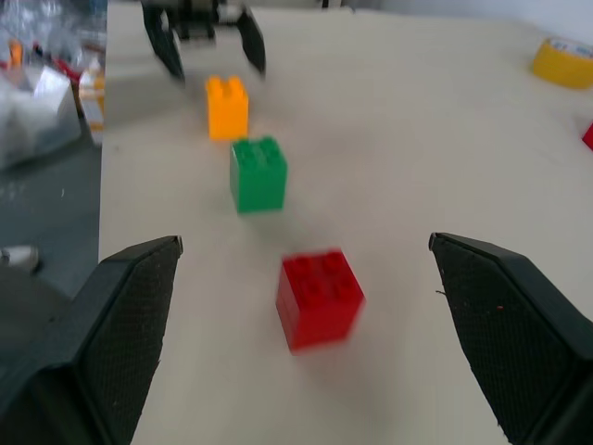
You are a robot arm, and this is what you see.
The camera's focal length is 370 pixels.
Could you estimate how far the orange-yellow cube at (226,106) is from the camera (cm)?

I'd say 28.3 cm.

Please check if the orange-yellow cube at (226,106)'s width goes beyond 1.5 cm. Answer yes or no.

Yes

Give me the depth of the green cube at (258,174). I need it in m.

It's about 0.223 m away.

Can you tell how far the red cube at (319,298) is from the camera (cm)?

About 15.3 cm from the camera.

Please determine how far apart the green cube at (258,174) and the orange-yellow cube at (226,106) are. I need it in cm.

It's about 9.0 cm.

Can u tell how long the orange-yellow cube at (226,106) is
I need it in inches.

Approximately 1.9 in.

